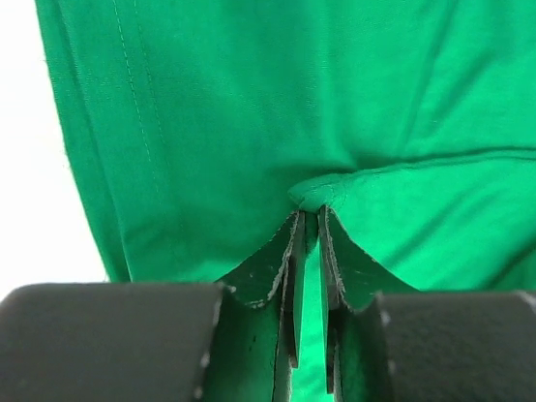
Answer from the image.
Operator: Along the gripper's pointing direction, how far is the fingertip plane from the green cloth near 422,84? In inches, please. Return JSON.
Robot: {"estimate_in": 2.1}
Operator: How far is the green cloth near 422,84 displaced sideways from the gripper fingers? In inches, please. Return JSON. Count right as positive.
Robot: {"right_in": 1.9}
